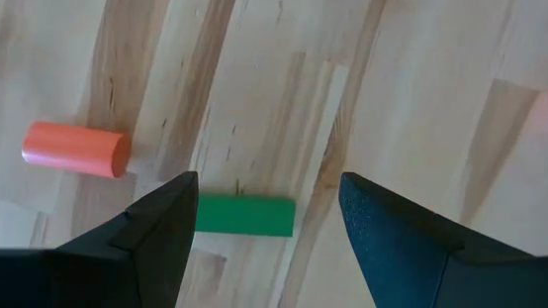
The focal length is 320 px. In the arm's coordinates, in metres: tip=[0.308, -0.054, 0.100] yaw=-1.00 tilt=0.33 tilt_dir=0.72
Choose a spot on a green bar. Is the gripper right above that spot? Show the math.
Green bar: pixel (243, 216)
Spot straight below the gripper: (269, 156)
Gap right in the image ≈ -0.018 m
Gap up in the image ≈ -0.039 m
Image right, in the arm's axes = (cos(yaw), sin(yaw)) = (cos(-1.00), sin(-1.00)) = (0.540, -0.841)
Image up, in the arm's axes = (-sin(yaw), cos(yaw)) = (0.841, 0.540)
Move = gap right · image right + gap up · image up = -0.018 · (0.540, -0.841) + (-0.039) · (0.841, 0.540) = (-0.043, -0.006) m
New position = tip + move = (0.308, -0.054) + (-0.043, -0.006) = (0.265, -0.060) m
Length of the move = √((-0.043)² + (-0.006)²) = 0.043 m
Lined up (within 0.02 m)? 0.043 ≥ 0.02, so no
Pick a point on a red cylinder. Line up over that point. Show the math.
Red cylinder: pixel (76, 151)
Spot straight below the gripper: (269, 156)
Gap right in the image ≈ -0.124 m
Gap up in the image ≈ 0.006 m
Image right, in the arm's axes = (cos(yaw), sin(yaw)) = (cos(-1.00), sin(-1.00)) = (0.540, -0.841)
Image up, in the arm's axes = (-sin(yaw), cos(yaw)) = (0.841, 0.540)
Move = gap right · image right + gap up · image up = -0.124 · (0.540, -0.841) + 0.006 · (0.841, 0.540) = (-0.062, 0.108) m
New position = tip + move = (0.308, -0.054) + (-0.062, 0.108) = (0.246, 0.054) m
Length of the move = √((-0.062)² + 0.108²) = 0.125 m
Lined up already (within 0.02 m)? 0.125 ≥ 0.02, so no
